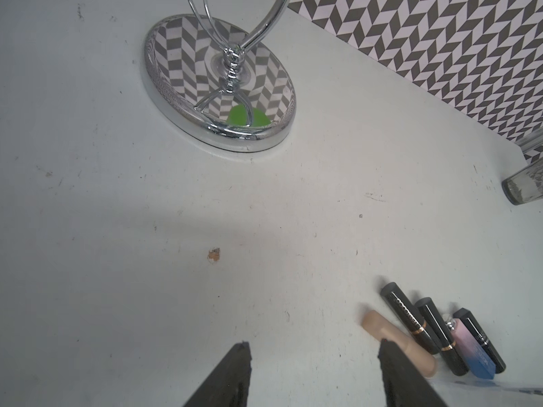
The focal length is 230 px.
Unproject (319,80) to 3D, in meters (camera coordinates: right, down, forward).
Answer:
(0.078, -0.176, 0.356)

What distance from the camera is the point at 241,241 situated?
21.1cm

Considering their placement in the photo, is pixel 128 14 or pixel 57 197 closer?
pixel 57 197

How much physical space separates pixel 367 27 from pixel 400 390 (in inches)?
19.98

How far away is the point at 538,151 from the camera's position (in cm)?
56.4

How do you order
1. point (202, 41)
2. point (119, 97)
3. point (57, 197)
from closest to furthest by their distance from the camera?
point (57, 197), point (119, 97), point (202, 41)

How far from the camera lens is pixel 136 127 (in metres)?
0.228

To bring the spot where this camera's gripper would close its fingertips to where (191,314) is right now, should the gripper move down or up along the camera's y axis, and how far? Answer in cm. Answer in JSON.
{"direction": "down", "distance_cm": 2.2}

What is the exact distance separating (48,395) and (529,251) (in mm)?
702

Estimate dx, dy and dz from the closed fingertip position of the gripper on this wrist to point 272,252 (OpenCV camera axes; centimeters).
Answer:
(-1.2, -1.2, 12.6)

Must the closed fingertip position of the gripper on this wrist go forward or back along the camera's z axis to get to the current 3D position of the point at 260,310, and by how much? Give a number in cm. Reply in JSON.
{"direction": "forward", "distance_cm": 10.1}

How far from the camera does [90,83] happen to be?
232mm

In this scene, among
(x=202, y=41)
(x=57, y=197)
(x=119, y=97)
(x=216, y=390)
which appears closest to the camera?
(x=216, y=390)

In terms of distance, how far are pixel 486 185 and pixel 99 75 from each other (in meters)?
0.647

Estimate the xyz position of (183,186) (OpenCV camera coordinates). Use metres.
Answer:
(-0.075, -0.012, 0.217)

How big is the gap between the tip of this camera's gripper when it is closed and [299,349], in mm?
114

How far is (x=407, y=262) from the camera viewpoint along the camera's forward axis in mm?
266

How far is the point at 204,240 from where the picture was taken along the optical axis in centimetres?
20.2

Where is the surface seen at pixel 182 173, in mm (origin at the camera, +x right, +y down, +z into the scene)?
(-78, -24, 222)

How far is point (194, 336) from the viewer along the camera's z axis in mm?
171

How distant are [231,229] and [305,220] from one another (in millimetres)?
79

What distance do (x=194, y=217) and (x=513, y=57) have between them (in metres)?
0.659

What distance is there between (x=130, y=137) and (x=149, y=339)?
0.155m

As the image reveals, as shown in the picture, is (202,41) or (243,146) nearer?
(243,146)

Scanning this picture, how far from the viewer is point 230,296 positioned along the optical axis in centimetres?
18.9

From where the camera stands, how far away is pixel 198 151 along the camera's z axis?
237mm

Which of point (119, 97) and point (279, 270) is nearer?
point (279, 270)
